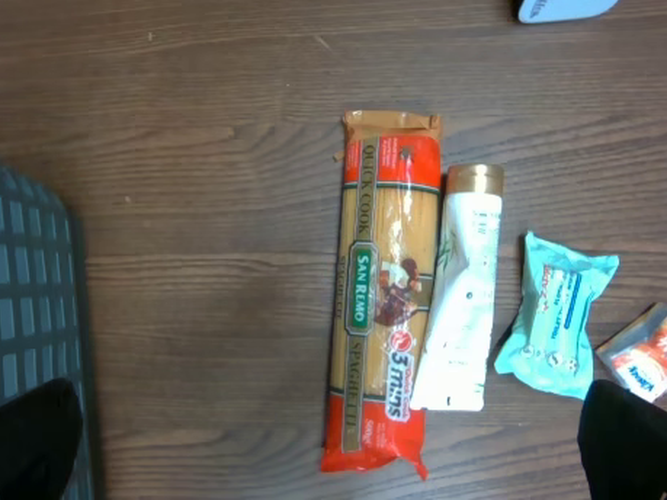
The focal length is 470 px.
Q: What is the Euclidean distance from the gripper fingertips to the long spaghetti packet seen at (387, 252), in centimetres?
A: ~31.4 cm.
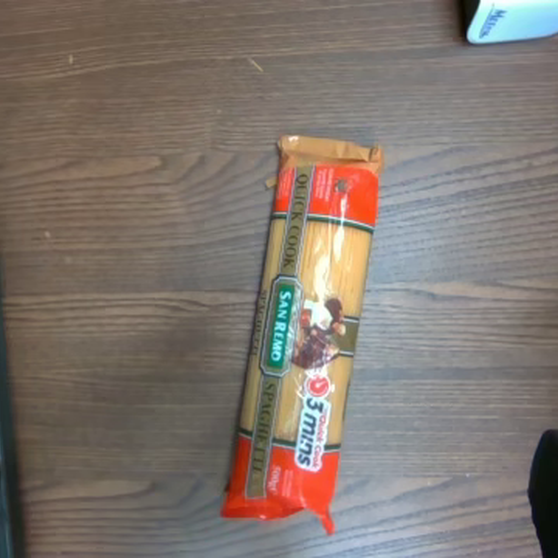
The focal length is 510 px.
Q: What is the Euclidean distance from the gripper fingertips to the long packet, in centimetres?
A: ~31.1 cm.
